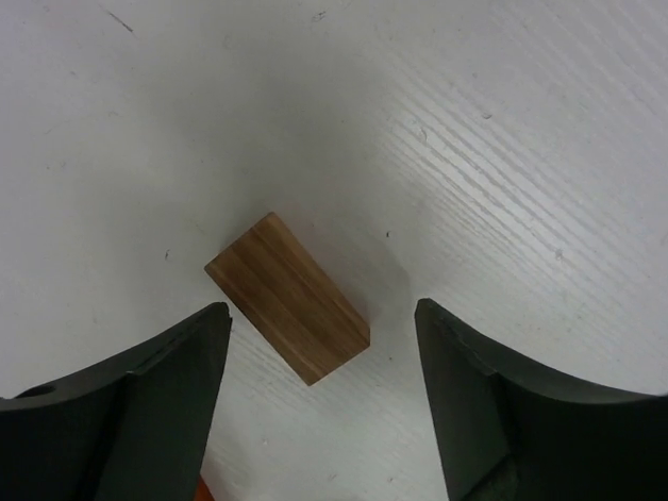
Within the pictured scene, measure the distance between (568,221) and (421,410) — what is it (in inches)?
3.69

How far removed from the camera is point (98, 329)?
0.571ft

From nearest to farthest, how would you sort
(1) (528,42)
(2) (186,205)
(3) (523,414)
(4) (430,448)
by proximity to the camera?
(3) (523,414), (1) (528,42), (2) (186,205), (4) (430,448)

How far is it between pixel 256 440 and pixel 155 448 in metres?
0.105

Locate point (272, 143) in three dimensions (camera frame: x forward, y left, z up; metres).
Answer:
(0.150, 0.022, 0.038)

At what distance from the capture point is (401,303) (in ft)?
0.533

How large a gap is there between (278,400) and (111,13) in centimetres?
15.7

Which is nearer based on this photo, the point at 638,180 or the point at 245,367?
the point at 638,180

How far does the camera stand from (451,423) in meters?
0.103

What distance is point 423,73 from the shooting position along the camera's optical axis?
0.462 feet

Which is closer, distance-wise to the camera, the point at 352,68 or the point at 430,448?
the point at 352,68

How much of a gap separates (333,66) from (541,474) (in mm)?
129

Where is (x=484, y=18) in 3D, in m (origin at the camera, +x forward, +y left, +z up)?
(0.135, -0.049, 0.075)

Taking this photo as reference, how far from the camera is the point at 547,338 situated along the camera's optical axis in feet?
0.532

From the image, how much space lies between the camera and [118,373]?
0.084 metres

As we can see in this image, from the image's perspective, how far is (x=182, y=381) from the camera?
102 millimetres

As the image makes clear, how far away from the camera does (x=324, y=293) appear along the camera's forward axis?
14.9cm

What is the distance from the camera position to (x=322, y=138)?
14.8 cm

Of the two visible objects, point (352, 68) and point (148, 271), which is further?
point (148, 271)

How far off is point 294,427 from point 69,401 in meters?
0.129

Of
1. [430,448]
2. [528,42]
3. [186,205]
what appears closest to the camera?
[528,42]

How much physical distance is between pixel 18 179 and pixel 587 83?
20.7 cm

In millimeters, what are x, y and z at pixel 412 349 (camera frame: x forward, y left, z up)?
(167, -31, -40)
